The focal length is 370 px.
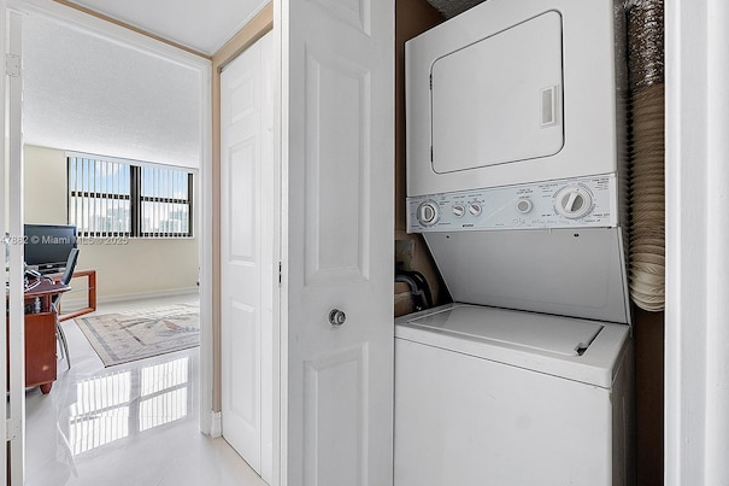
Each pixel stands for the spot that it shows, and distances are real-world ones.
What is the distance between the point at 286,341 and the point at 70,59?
307 centimetres

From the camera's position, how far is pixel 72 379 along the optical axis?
3.09 metres

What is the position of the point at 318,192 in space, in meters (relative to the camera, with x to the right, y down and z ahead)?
(-0.14, -0.16, 1.13)

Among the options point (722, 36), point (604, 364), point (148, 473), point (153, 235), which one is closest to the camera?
point (722, 36)

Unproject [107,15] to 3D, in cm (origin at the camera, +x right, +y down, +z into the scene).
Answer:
(-134, -119, 189)

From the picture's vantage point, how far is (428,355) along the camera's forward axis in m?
1.23

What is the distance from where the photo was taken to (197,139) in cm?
514

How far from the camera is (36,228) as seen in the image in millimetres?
4107

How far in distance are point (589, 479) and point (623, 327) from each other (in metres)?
0.58

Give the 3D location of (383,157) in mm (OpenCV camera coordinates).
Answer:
(69, -309, 1319)

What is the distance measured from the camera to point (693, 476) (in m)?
0.30

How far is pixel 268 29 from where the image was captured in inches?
73.3

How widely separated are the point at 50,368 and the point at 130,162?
5.04 m

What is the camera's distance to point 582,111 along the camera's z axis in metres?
1.04

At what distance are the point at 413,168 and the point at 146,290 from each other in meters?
7.28

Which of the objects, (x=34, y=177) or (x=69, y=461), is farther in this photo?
(x=34, y=177)

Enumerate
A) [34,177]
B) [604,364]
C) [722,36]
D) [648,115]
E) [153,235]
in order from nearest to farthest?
1. [722,36]
2. [604,364]
3. [648,115]
4. [34,177]
5. [153,235]

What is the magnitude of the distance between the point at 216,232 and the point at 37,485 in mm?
1528

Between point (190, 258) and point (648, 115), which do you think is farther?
point (190, 258)

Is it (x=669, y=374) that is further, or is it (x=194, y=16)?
(x=194, y=16)

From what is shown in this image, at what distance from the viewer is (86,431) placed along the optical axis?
2286mm

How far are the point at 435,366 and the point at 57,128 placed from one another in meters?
5.86

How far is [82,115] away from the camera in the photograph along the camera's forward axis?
13.6 feet
